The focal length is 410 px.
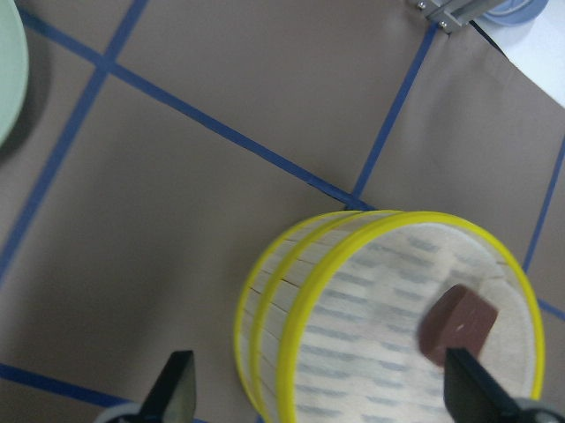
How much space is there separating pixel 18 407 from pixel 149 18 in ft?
1.040

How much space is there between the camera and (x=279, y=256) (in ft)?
1.096

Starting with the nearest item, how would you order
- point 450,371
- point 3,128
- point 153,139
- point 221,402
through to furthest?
point 450,371 < point 3,128 < point 153,139 < point 221,402

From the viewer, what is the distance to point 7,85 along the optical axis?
28.3cm

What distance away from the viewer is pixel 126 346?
1.077 ft

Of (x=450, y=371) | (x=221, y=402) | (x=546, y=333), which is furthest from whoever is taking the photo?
(x=546, y=333)

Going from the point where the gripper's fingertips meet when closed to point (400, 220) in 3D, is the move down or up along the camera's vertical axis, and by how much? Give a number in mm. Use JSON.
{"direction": "up", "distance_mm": 52}

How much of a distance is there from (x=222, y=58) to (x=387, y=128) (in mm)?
175

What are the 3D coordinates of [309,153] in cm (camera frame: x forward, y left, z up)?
(38.3, -2.2, 5.4)

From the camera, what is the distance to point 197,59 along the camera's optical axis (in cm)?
34.5

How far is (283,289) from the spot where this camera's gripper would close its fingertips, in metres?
0.123

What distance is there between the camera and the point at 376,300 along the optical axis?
1.014ft

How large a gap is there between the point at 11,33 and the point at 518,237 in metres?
0.527

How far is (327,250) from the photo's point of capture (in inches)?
10.65

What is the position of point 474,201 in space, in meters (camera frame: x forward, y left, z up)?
(0.456, -0.210, 0.011)

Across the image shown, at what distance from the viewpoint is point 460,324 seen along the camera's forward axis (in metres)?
0.308

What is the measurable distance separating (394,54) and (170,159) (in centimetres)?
24.8

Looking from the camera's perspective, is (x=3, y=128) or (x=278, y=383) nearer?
(x=278, y=383)

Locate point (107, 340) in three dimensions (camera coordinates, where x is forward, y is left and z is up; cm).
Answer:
(32.3, 14.2, -10.3)

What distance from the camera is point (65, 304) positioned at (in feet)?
1.025

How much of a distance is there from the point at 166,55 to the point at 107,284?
0.191m

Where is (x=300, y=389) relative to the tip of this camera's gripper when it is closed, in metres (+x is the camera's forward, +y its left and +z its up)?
(0.124, 0.002, -0.066)

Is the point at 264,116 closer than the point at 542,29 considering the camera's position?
Yes

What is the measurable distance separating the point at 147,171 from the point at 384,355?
0.237 metres

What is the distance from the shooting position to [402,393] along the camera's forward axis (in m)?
0.318

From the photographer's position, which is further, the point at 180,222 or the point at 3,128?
the point at 180,222

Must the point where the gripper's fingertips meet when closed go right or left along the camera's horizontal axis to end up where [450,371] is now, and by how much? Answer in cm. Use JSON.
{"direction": "right", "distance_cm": 4.5}
